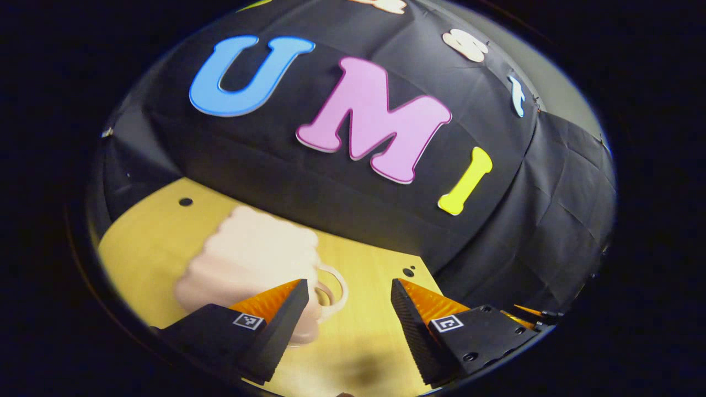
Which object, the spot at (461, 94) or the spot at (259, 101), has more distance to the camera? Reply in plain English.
Of the spot at (461, 94) and the spot at (259, 101), the one with the larger depth is the spot at (461, 94).
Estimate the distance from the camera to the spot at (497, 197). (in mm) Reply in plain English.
From the lens, the spot at (497, 197) is about 577 millimetres away.
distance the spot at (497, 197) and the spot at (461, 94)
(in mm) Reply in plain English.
The estimated distance from the spot at (461, 94) to the spot at (497, 197) is 508 millimetres.
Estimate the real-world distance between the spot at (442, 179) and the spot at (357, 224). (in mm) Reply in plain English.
Taking depth into account, the spot at (442, 179) and the spot at (357, 224) are 308 millimetres apart.
